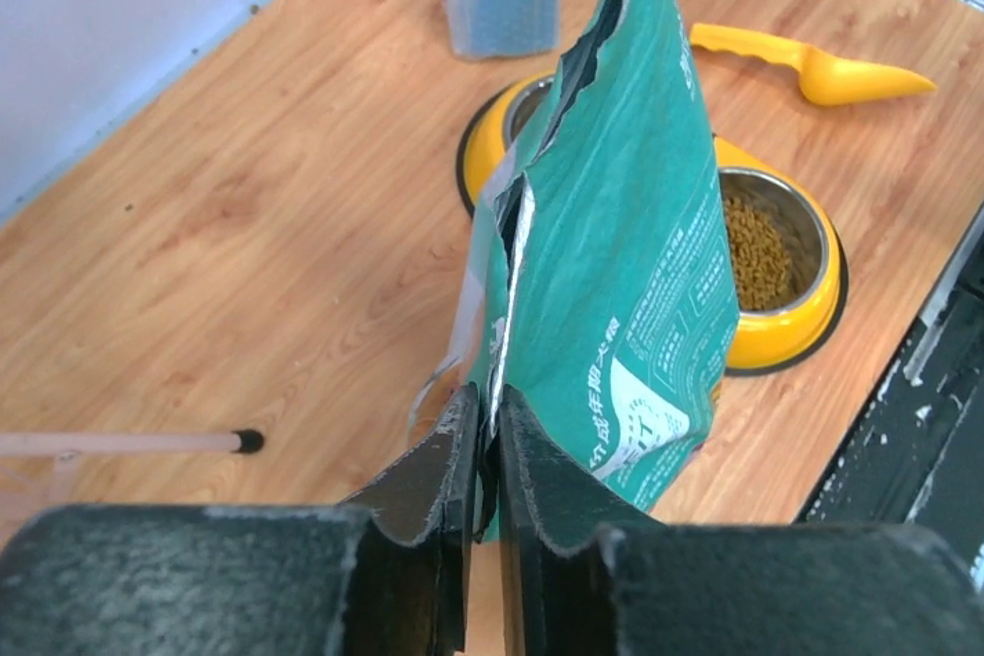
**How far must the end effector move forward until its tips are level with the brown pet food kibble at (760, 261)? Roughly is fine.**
11 inches along the approach axis.

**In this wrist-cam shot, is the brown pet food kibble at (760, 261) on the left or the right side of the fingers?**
Hmm, right.

